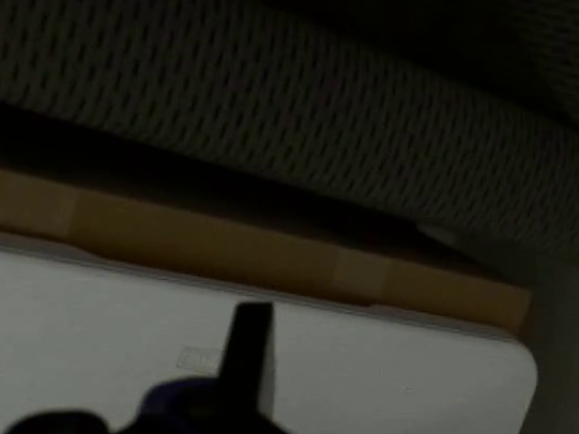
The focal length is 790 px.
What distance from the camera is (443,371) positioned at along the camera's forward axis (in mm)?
658

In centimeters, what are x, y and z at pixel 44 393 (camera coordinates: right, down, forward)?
(-16.2, 11.8, 53.2)

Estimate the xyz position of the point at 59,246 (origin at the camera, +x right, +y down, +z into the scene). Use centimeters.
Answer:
(-15.3, 2.0, 54.0)

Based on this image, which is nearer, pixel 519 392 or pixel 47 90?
pixel 47 90

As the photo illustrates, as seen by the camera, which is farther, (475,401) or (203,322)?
(475,401)

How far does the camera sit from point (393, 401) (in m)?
0.65

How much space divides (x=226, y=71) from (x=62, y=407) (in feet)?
0.86

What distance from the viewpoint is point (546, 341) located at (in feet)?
3.20

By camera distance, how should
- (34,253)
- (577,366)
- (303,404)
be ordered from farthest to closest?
(577,366) > (303,404) > (34,253)

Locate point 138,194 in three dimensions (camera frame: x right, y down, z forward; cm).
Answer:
(-10.7, -1.6, 57.2)

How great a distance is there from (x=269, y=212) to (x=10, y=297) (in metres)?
0.22

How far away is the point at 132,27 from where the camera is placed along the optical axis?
55.5 cm

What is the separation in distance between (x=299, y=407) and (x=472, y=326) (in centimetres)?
17.3

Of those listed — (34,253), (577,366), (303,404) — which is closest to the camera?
(34,253)

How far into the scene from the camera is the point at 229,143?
1.959 feet

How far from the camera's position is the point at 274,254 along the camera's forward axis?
60.4 centimetres

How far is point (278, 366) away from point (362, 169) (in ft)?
0.57

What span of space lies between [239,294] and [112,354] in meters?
0.10

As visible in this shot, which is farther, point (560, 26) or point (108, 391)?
point (560, 26)

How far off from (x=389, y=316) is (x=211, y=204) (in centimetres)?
16.8

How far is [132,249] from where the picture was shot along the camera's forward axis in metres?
0.56

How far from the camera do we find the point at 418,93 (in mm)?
639

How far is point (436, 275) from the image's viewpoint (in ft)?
2.18
